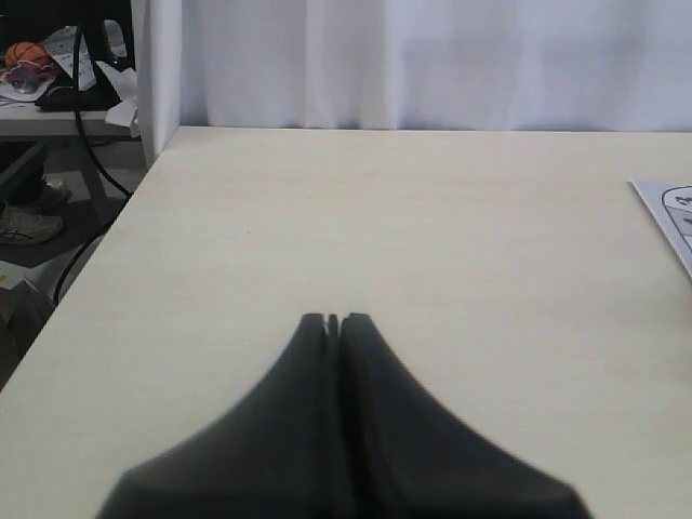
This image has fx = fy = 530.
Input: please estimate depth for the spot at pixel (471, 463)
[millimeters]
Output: 63 mm, roughly.
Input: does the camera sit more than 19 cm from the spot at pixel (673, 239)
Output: Yes.
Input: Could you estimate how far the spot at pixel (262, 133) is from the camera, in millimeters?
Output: It's 674 mm away.
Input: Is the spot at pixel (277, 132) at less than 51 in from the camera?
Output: Yes.
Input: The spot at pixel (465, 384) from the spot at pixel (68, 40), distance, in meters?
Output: About 0.930 m.
